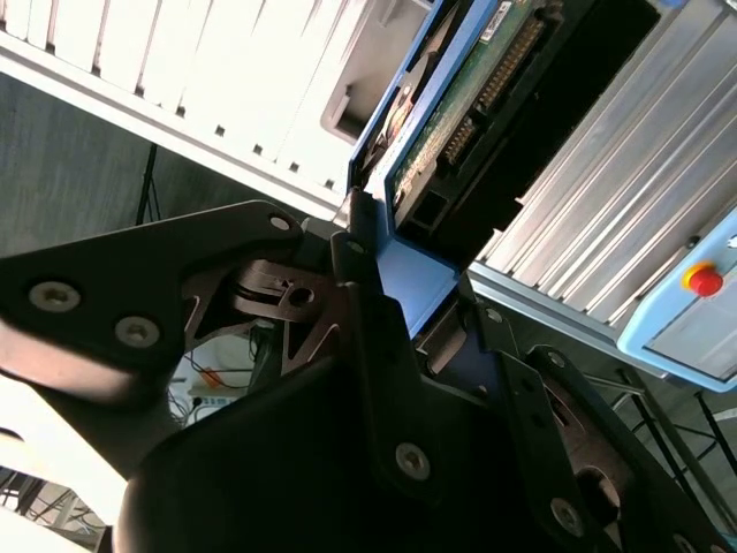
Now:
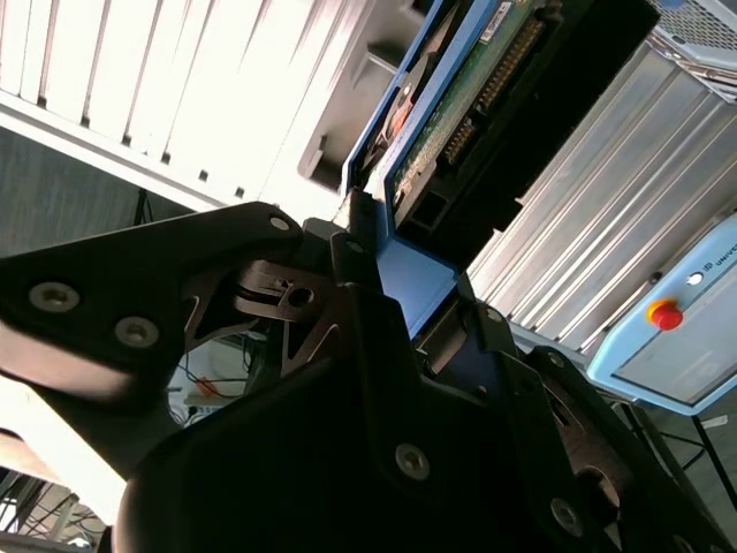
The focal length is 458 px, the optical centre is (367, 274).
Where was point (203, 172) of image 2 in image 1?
[219, 127]
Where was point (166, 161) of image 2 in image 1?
[181, 114]
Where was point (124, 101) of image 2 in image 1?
[138, 48]
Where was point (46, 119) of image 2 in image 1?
[55, 66]
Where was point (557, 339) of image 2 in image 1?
[585, 310]
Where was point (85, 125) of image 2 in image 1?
[96, 73]
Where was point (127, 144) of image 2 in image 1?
[140, 95]
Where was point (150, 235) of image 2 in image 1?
on the gripper
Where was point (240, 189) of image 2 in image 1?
[257, 146]
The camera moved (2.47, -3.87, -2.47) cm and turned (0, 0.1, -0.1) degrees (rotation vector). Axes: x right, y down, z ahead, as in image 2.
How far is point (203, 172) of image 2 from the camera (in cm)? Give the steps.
In image 1: (219, 127)
Lens distortion: small
Without the rotation = (219, 127) rotated by (0, -0.1, 0.1) degrees = (218, 127)
Parallax in y = 127 − 172 = -45 px
Pixels from centre = 127 − 274 = -147 px
Depth = (focal length × move down − pixels from centre × move ahead) ÷ parallax = (458 × (-3.87) − (-147) × (-2.47)) ÷ (-45) = (-1772.46 − 363.09) ÷ (-45) = -2135.55 ÷ (-45) = 47.5 cm
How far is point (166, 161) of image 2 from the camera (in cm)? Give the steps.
In image 1: (181, 114)
Lens distortion: small
Without the rotation = (181, 114) rotated by (0, -0.1, 0.1) degrees = (180, 114)
Parallax in y = 114 − 161 = -47 px
Pixels from centre = 114 − 274 = -160 px
Depth = (focal length × move down − pixels from centre × move ahead) ÷ parallax = (458 × (-3.87) − (-160) × (-2.47)) ÷ (-47) = (-1772.46 − 395.2) ÷ (-47) = -2167.66 ÷ (-47) = 46.1 cm
